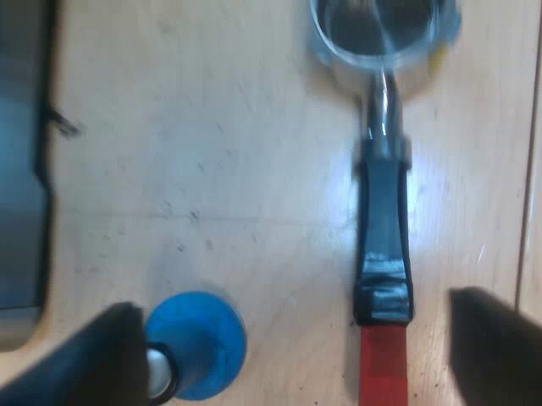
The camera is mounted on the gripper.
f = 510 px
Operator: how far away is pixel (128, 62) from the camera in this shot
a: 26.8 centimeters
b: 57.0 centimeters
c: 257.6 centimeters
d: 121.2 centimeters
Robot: a
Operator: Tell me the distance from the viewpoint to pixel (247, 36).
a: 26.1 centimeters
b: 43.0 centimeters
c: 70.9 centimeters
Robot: a
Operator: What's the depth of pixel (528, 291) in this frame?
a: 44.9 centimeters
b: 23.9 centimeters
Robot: b
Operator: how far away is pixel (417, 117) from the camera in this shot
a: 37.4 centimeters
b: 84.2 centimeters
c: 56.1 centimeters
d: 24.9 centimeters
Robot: d
